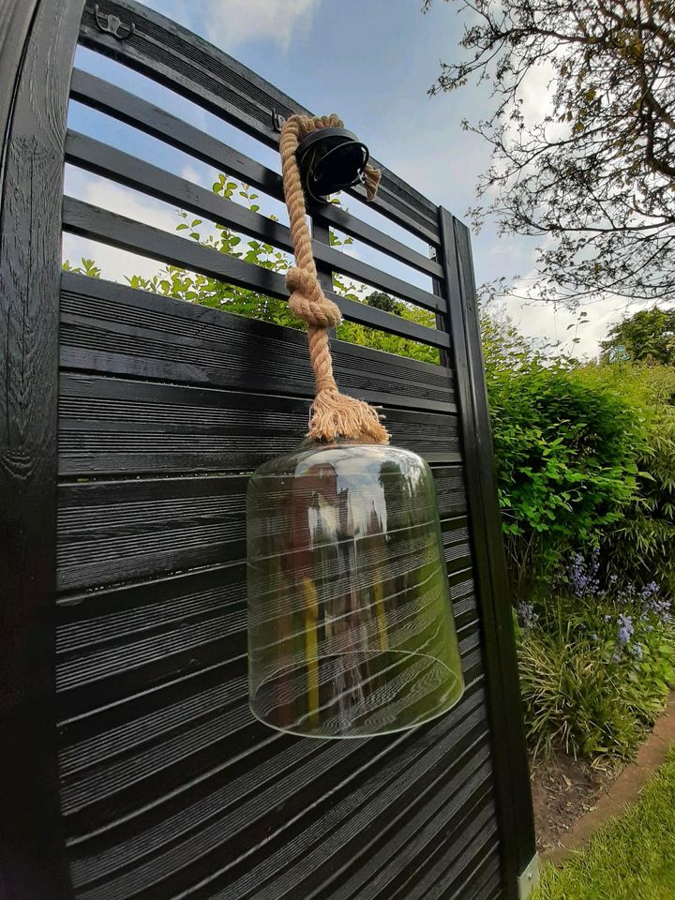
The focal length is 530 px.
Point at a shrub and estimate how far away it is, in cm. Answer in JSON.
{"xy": [559, 461], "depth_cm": 219.4}
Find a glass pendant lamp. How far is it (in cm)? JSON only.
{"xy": [345, 528], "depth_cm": 59.3}
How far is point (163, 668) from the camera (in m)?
0.659
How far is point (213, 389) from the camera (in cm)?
75.5
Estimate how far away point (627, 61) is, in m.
2.479
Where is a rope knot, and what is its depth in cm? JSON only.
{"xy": [310, 300], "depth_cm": 68.8}
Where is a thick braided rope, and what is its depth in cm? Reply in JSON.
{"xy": [316, 303], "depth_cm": 68.5}
